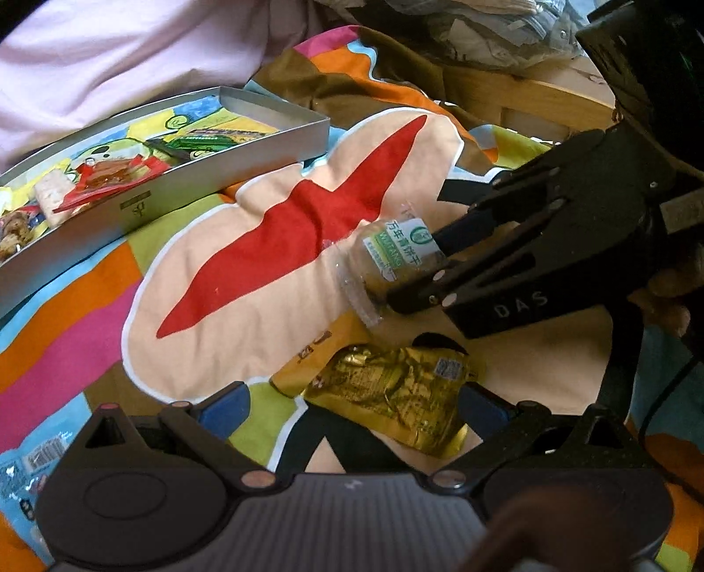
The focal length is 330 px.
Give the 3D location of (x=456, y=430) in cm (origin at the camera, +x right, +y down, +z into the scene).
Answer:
(4.7, 5.8, 14.1)

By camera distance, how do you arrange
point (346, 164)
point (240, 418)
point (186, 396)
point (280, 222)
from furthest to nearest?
point (346, 164) → point (280, 222) → point (186, 396) → point (240, 418)

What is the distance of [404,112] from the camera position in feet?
0.85

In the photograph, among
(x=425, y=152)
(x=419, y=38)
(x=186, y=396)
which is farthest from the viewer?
(x=419, y=38)

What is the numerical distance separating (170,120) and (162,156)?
0.12 metres

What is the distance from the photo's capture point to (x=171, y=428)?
3.02 inches

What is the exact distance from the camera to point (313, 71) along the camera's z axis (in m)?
0.29

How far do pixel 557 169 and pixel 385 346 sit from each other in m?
0.13

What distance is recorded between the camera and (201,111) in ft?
1.12

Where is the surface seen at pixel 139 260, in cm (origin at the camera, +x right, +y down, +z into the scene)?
(-13.7, -3.0, 17.4)

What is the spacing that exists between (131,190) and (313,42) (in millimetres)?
293

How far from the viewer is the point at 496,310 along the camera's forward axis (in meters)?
0.10

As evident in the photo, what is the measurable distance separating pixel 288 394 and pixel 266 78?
35.2cm

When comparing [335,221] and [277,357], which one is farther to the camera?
[335,221]

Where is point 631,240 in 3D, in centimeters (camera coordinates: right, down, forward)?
(7.5, -1.8, 6.4)

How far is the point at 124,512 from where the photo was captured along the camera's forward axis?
40 mm

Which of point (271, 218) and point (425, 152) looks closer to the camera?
point (271, 218)

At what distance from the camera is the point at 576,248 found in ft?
0.27

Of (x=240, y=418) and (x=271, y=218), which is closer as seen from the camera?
(x=240, y=418)

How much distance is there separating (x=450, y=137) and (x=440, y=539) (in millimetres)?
267

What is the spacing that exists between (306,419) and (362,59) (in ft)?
1.24

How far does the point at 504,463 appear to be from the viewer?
0.06 meters

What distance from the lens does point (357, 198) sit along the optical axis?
254mm
